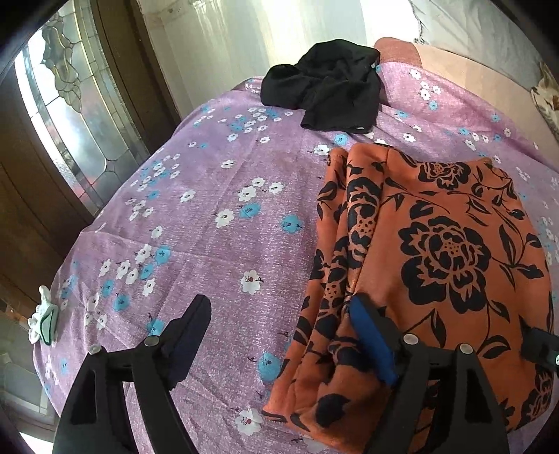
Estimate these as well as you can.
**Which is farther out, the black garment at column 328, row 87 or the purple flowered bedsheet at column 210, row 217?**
the black garment

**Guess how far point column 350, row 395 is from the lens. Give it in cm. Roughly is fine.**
7 cm

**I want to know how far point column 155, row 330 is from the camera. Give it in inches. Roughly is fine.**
6 in

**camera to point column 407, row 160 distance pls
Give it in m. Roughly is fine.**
0.17 m

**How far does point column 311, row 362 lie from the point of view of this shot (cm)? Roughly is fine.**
9 cm

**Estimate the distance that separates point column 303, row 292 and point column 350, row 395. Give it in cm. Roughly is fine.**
9 cm

